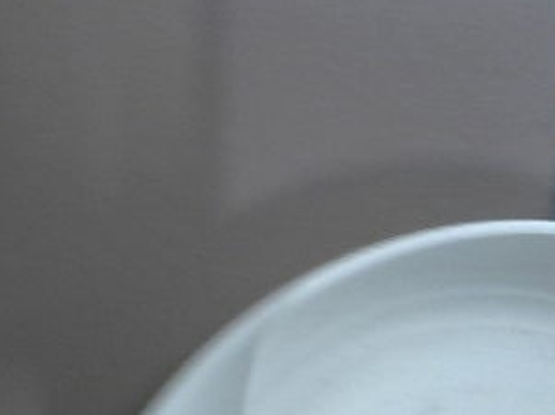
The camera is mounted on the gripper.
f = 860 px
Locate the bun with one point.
This image doesn't seem to have a bun in it.
Report the depth value at the surface at (x=541, y=414). Reply in plain English.
Estimated at 23.0cm.
Using depth, how far is the surface at (x=54, y=343) from the surface at (x=409, y=347)? Reply in plain English.
My estimate is 9.0cm.
